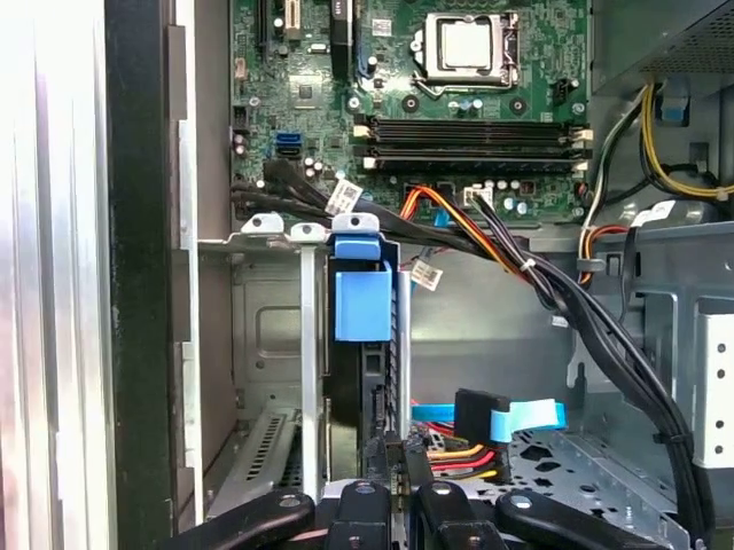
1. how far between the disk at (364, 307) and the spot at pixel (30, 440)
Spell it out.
thirty centimetres
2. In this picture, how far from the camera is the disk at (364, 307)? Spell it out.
seventeen centimetres
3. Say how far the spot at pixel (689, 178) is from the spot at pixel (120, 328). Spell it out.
thirty-eight centimetres
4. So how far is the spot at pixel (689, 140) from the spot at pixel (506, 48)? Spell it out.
sixteen centimetres
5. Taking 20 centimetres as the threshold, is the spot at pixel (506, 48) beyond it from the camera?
yes
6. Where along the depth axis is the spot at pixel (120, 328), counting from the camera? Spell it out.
fifteen centimetres
